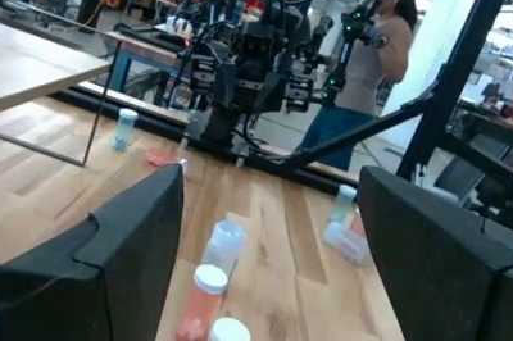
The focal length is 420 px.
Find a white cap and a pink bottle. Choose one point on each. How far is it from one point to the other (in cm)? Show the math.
White cap: pixel (208, 277), depth: about 32.2 cm
Pink bottle: pixel (203, 307), depth: about 32.8 cm
Gap in the image plane: about 2.6 cm
Depth gap = 32.8 - 32.2 = 0.6 cm
Straight-line distance = sqrt(gap in the image plane^2 + depth gap^2) = sqrt(2.6^2 + 0.6^2) = 2.7 cm
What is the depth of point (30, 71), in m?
0.380
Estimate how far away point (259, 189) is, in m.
0.687
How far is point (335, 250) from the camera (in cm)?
57.3
